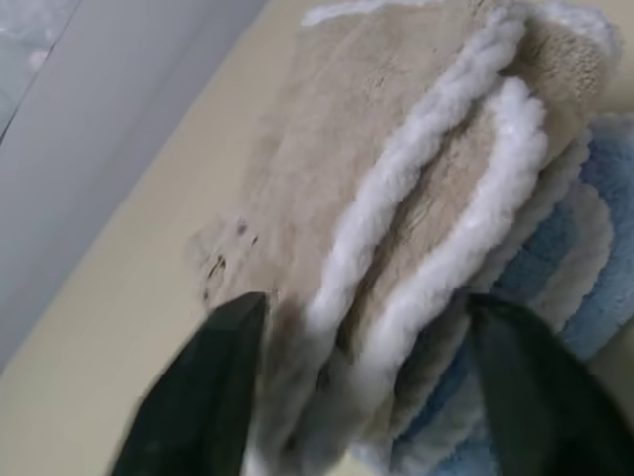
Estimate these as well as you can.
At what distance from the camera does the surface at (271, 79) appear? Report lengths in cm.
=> 67.9 cm
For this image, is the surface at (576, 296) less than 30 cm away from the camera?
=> Yes
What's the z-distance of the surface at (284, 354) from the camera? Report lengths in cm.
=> 12.3 cm
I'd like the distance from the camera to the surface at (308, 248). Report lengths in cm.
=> 13.9 cm
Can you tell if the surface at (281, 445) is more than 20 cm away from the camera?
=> No
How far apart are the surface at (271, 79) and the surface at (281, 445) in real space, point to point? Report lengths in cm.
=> 61.3 cm
